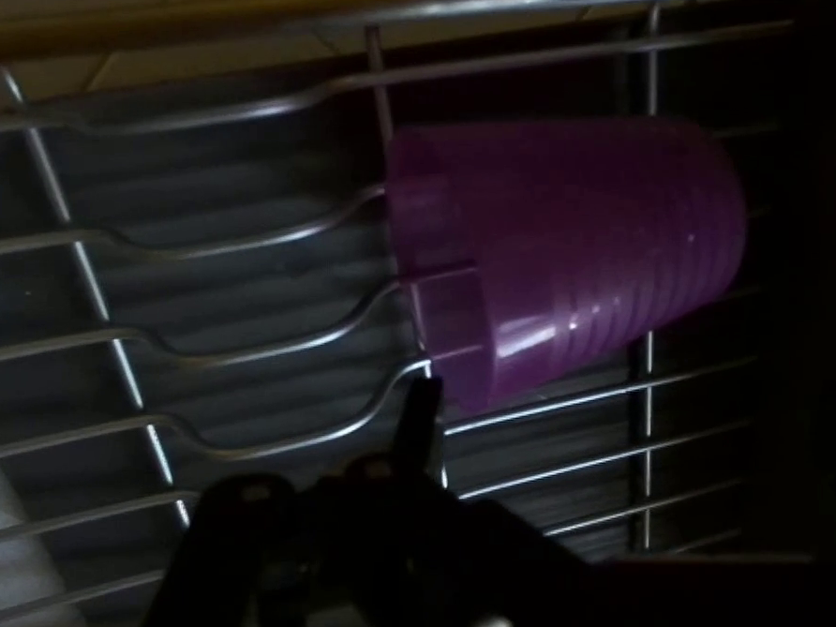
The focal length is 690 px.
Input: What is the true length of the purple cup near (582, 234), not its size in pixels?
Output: Somewhere around 4.0 inches.
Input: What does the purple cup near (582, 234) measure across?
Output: Close to 2.5 inches.
